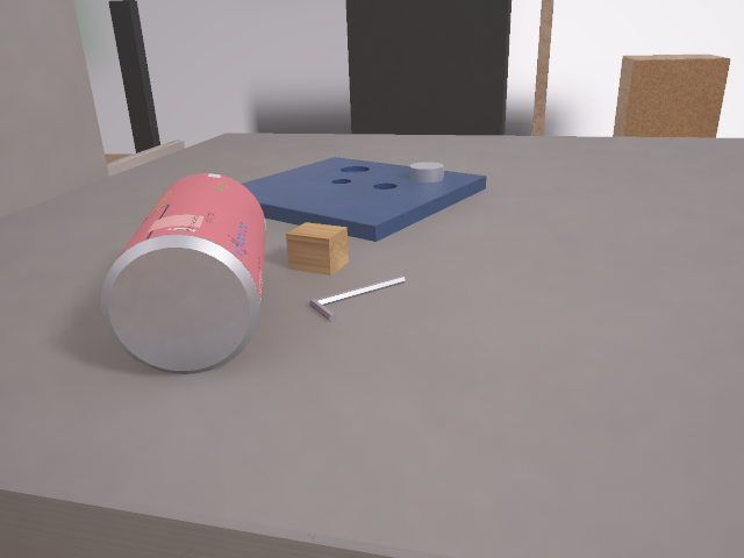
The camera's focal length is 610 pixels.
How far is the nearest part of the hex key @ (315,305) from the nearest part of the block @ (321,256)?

3.3 cm

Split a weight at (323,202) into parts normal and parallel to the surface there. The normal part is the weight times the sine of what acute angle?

90 deg

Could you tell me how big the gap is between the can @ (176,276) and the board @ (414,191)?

8.5 cm

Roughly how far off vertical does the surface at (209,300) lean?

0 deg

